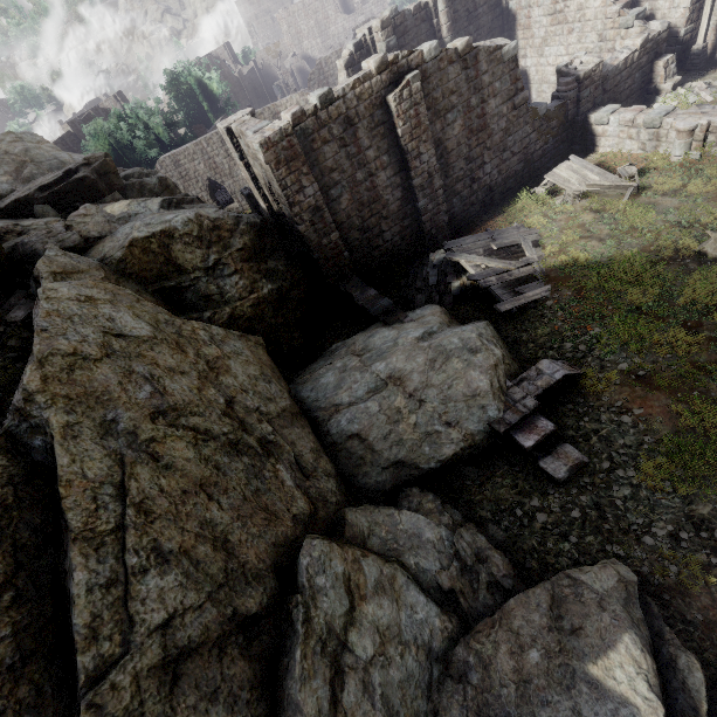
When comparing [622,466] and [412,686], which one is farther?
[622,466]

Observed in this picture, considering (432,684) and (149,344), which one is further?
(149,344)

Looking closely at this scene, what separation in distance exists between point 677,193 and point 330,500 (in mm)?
16491

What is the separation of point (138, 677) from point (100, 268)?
34.2 feet

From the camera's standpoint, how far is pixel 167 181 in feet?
71.3

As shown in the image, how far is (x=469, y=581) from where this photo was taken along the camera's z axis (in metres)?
7.07

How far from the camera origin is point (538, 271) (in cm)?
1376

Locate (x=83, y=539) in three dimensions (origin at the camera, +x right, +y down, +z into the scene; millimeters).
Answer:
(-3783, 2502, 5083)

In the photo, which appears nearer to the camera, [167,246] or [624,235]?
[167,246]

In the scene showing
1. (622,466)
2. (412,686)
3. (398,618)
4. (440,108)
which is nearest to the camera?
(412,686)

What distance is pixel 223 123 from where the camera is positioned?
15.8 metres

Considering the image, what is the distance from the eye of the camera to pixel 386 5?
7039 cm

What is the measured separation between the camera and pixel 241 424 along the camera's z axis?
28.2ft

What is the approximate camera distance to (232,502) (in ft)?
22.2

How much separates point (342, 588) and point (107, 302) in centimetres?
813

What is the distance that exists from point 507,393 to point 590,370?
2.46 meters

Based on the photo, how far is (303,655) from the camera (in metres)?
5.21

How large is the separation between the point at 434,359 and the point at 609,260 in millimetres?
7764

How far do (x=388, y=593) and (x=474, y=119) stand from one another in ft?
57.0

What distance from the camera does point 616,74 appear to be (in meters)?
18.1

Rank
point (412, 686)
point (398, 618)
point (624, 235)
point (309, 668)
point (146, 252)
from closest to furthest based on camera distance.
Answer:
1. point (309, 668)
2. point (412, 686)
3. point (398, 618)
4. point (146, 252)
5. point (624, 235)

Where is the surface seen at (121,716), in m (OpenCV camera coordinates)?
(-2.51, 3.78, 3.86)

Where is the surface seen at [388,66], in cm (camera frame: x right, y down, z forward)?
(104, -1005, 1309)
